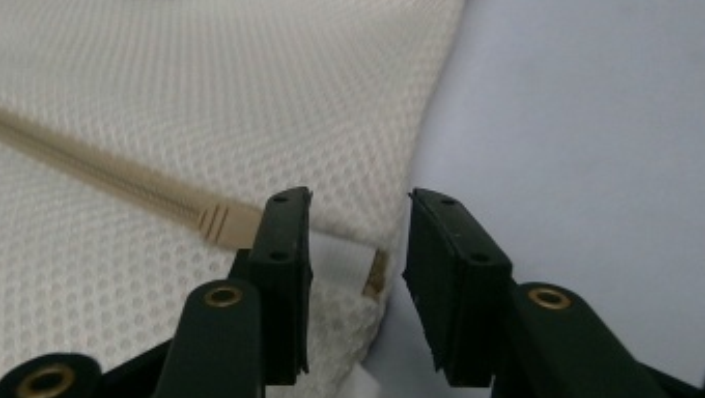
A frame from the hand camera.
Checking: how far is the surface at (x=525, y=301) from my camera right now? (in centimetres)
6.7 cm
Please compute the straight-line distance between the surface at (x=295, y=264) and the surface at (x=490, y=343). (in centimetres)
3.4 cm
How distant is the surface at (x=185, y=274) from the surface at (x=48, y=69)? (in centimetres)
11.7 cm
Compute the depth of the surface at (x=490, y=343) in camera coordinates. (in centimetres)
7.4 cm
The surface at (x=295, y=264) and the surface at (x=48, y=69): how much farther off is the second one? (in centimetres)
8.9 cm
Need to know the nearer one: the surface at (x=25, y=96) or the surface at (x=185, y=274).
the surface at (x=185, y=274)
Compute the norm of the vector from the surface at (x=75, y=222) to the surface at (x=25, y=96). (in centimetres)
6.8 cm
